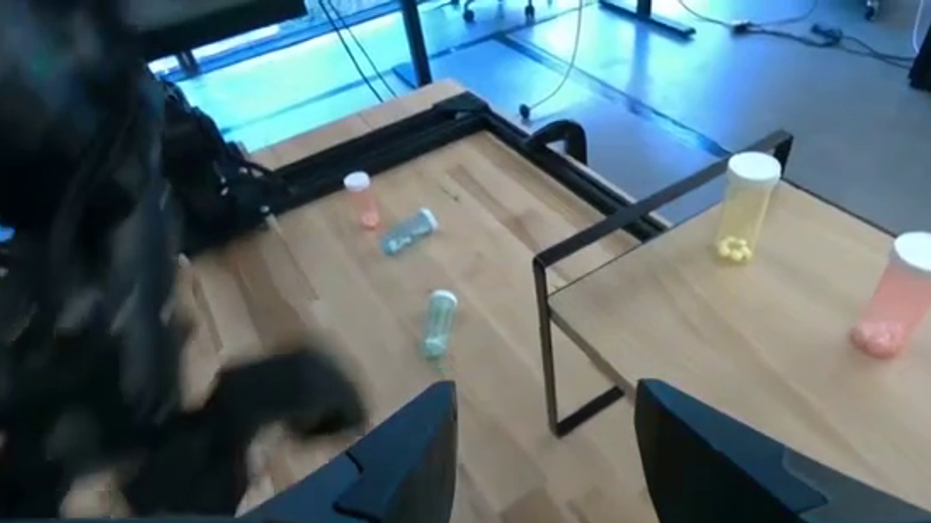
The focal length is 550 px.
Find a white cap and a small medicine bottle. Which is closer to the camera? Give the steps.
White cap: at (928, 254), depth ~ 23.6 cm
Small medicine bottle: at (754, 169), depth ~ 29.2 cm
Depths: 23.6 < 29.2
Closer to the camera: white cap
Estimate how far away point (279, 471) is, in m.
0.429
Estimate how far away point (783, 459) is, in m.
0.072
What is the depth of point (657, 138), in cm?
228.2
